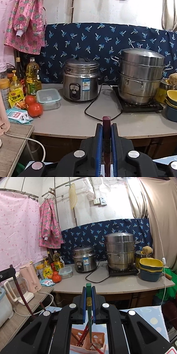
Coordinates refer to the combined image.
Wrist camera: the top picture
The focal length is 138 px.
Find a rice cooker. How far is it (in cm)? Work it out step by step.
Pixel: (82, 85)
Endpoints: (63, 79), (97, 80)
Span in the image = sqrt((97 - 63)^2 + (80 - 79)^2) = 34 px
Actual span: about 22.3 cm
Distance = focal length * actual span / span in the image = 138 * 22.3 / 34 = 90.5 cm
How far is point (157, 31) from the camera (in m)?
1.015
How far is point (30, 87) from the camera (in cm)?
83.9
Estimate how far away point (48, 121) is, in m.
0.675
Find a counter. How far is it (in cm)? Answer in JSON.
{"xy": [140, 123], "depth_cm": 74.3}
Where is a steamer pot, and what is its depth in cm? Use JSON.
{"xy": [141, 76], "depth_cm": 75.5}
